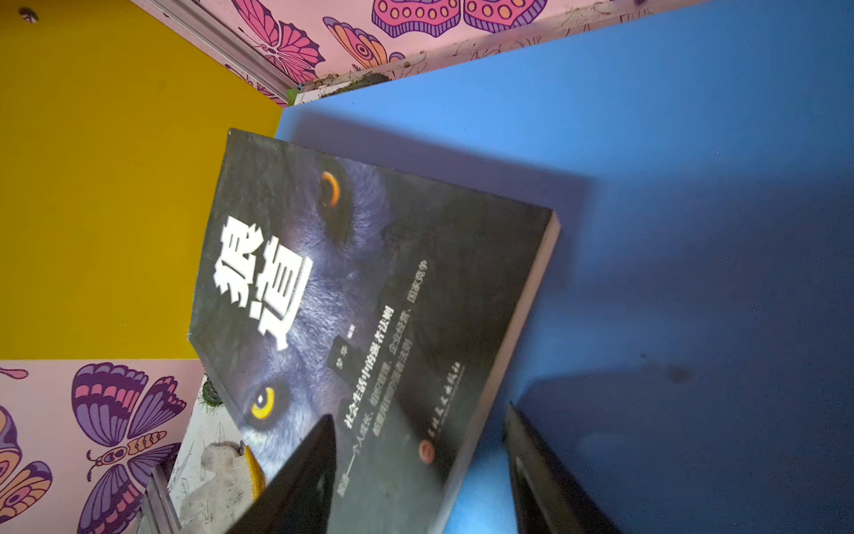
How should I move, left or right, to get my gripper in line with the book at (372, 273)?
The answer is left.

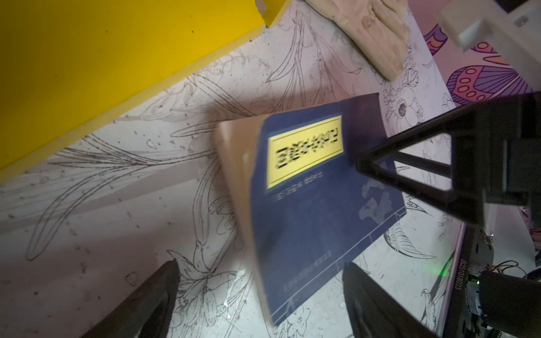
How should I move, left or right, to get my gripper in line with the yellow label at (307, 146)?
The answer is right.

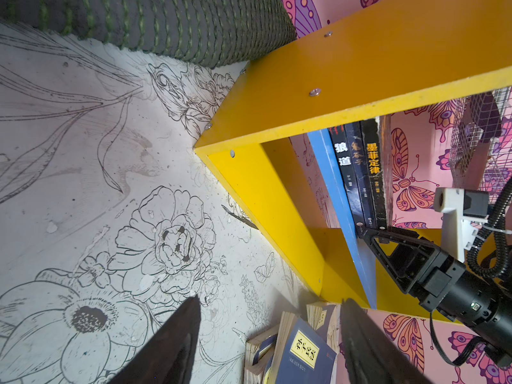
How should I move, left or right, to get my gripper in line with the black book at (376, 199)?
The answer is right.

